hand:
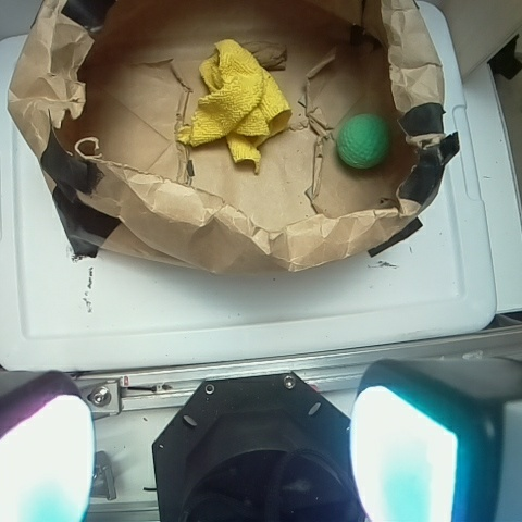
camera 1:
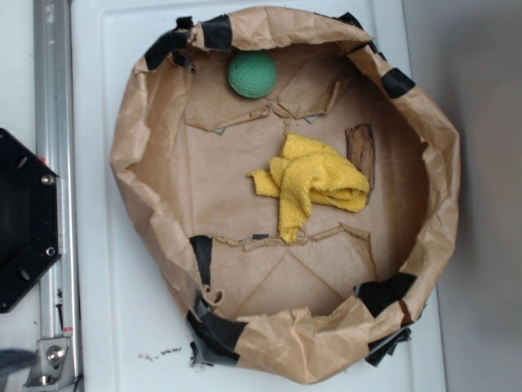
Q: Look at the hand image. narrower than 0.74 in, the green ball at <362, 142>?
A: no
